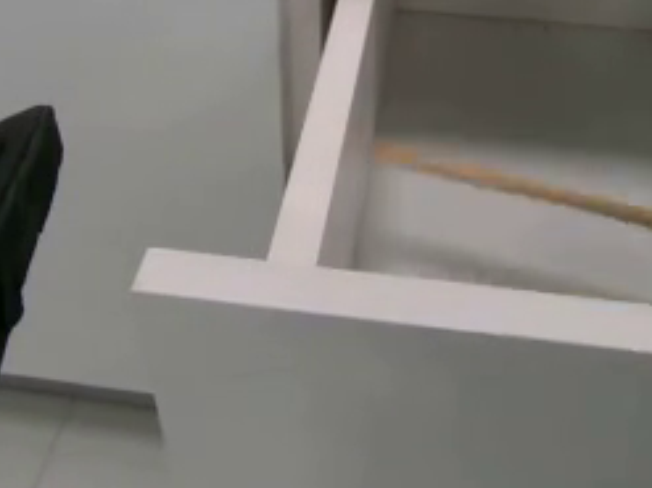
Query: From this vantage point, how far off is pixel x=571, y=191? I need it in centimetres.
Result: It's roughly 54 cm from the lens.
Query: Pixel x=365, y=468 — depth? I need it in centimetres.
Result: The depth is 31 cm.
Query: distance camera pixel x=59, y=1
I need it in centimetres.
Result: Pixel x=59, y=1 sits about 46 cm away.
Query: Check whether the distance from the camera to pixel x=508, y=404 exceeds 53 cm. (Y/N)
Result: N.
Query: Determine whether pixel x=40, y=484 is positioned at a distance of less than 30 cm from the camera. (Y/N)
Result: N.
